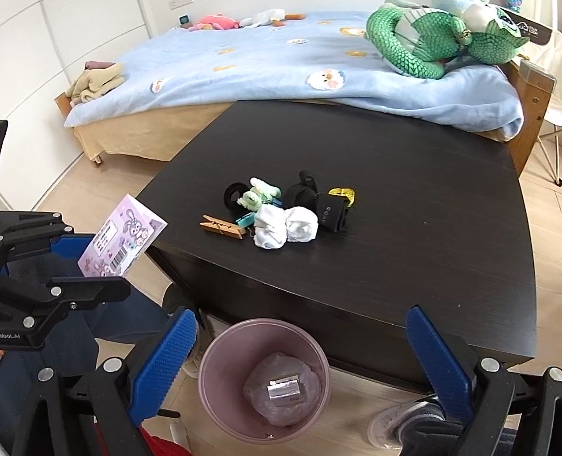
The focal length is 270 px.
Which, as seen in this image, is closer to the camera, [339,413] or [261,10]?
[339,413]

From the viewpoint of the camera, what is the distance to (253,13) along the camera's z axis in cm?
137.1

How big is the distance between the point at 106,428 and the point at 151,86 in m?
0.919

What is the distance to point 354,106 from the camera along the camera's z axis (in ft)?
1.591

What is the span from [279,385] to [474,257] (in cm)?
44.9

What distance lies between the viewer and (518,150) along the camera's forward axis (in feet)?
1.177

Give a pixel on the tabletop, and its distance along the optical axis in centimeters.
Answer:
[410, 223], 28.9 centimeters

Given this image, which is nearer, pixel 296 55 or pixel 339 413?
pixel 339 413

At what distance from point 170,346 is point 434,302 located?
23.6 centimetres

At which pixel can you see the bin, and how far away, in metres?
(264, 383), 0.511 metres

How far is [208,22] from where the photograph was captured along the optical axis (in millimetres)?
1397

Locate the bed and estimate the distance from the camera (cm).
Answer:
[256,64], 64.9 cm

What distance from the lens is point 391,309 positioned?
231mm

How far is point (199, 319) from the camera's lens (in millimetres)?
610

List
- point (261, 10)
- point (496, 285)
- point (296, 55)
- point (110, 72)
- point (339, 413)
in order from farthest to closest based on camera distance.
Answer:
point (261, 10)
point (110, 72)
point (296, 55)
point (339, 413)
point (496, 285)

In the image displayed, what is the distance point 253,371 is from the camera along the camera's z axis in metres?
0.531

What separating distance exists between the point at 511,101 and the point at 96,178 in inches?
69.75

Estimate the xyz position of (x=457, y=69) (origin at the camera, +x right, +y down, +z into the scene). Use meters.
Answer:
(0.376, -0.353, 0.425)

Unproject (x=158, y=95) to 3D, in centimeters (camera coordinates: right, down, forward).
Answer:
(-38.0, -40.4, 69.8)

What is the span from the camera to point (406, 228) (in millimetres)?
286
